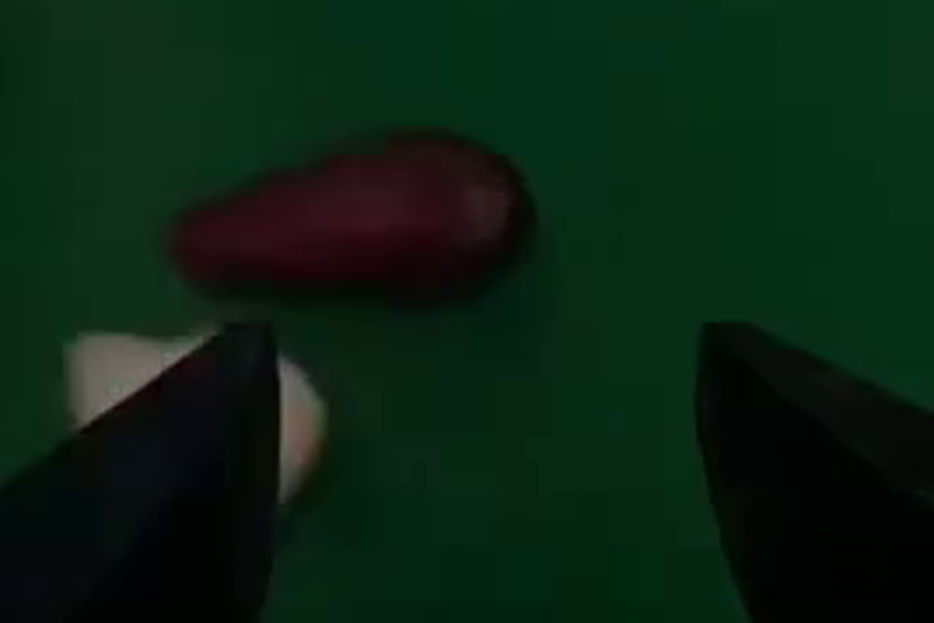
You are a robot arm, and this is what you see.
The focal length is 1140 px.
Input: I need the width of the eggplant.
Output: About 0.026m.
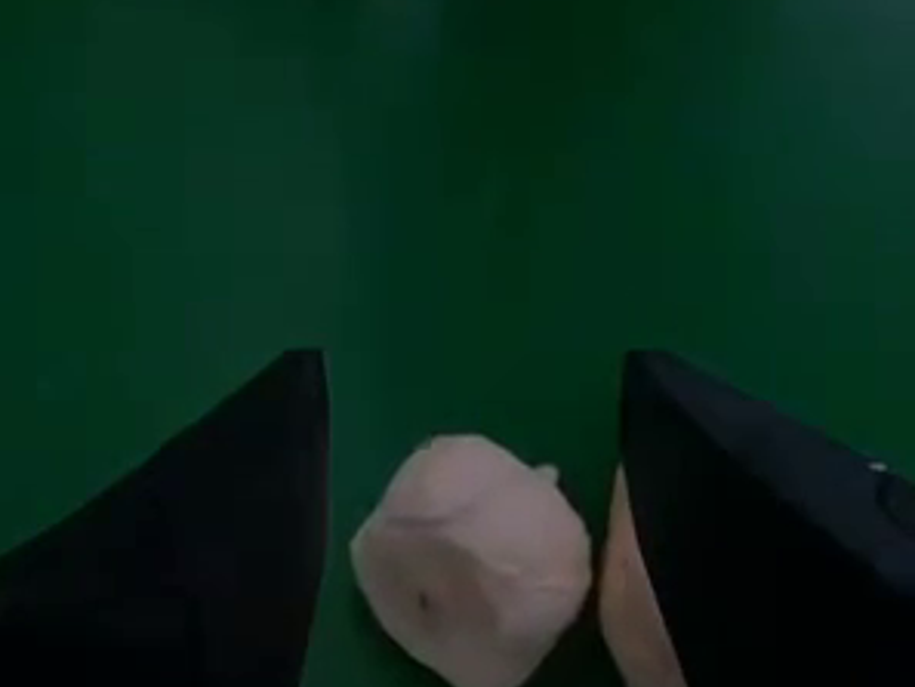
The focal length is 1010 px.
Input: I need the width of the garlic bulb.
Output: About 0.032m.
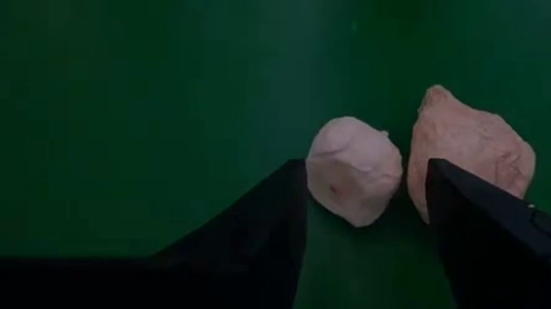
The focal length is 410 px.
Input: I need the width of the small garlic bulb.
Output: About 0.032m.
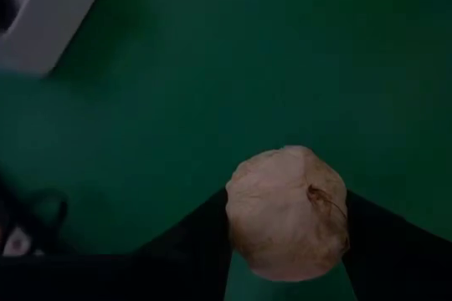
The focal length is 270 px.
Input: I need the width of the tan garlic bulb.
Output: About 0.038m.
